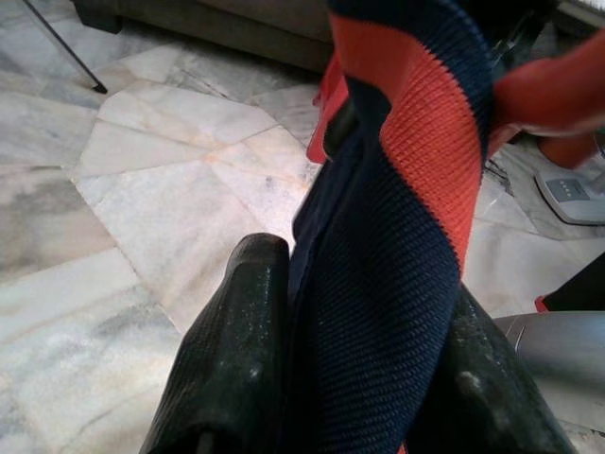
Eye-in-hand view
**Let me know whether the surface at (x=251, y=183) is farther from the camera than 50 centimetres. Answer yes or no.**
Yes

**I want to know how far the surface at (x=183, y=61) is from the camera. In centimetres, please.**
134.3 centimetres

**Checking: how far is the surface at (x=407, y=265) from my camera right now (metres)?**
0.055 metres

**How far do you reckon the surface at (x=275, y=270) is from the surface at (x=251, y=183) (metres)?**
1.043 metres

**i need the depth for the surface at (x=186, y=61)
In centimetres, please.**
134.9 centimetres

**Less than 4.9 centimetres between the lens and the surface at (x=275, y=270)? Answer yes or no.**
No

